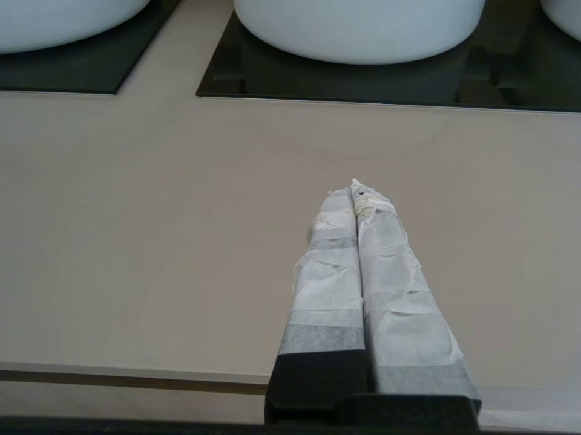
what is distance of pixel (448, 95) to the camera
Give it in centimetres.
37.2 cm
What's the distance to the beige counter at (115, 229) from the camera position? Give it in centimetres.
29.4 cm
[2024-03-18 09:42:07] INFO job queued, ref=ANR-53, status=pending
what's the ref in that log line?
ANR-53
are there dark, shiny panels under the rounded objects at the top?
yes, there are
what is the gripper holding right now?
nothing, it's empty
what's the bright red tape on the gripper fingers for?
the tape is whitish, not red
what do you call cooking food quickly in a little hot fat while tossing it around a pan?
sautéing
